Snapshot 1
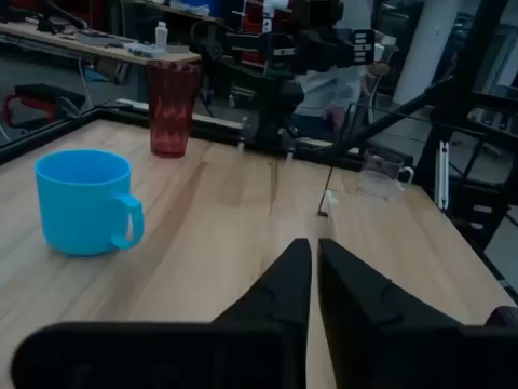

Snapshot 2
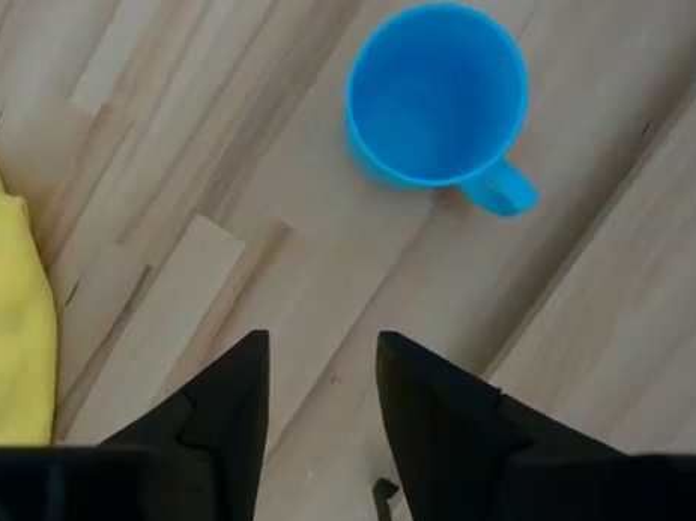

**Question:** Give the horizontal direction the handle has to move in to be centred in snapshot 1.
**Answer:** Right.

